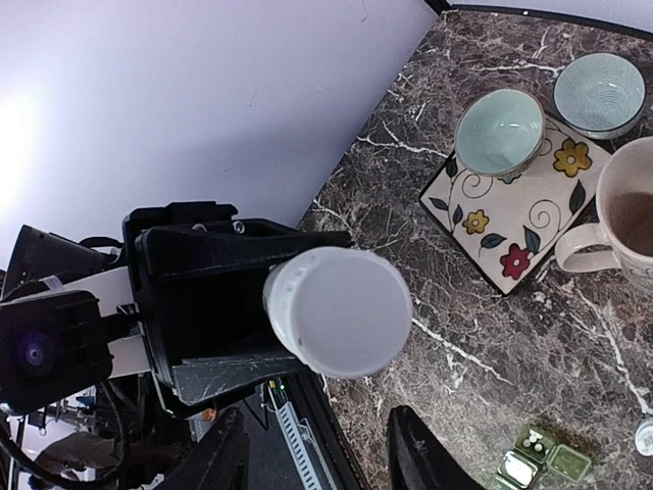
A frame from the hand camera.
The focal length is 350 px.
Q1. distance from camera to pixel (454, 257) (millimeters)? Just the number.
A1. 431

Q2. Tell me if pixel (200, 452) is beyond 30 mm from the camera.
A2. Yep

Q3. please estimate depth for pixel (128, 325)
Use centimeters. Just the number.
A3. 13.6

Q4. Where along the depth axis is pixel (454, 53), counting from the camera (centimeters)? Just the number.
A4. 53.6

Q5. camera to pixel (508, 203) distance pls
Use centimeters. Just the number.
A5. 37.9

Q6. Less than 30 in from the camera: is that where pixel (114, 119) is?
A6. Yep

